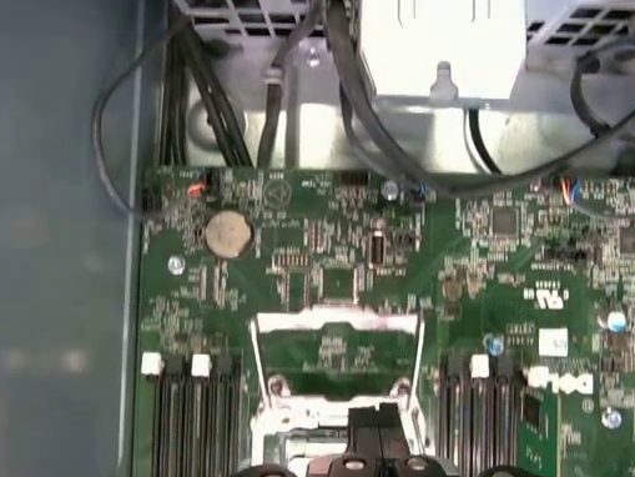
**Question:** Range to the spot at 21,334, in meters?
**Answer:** around 0.149 meters

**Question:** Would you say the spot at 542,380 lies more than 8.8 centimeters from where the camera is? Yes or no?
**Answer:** yes

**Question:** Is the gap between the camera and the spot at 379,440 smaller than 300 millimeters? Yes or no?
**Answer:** yes

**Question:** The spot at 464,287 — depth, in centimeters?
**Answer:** around 21.8 centimeters

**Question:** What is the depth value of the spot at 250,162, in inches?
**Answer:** around 9.3 inches

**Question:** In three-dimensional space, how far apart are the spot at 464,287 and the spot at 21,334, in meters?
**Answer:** around 0.167 meters

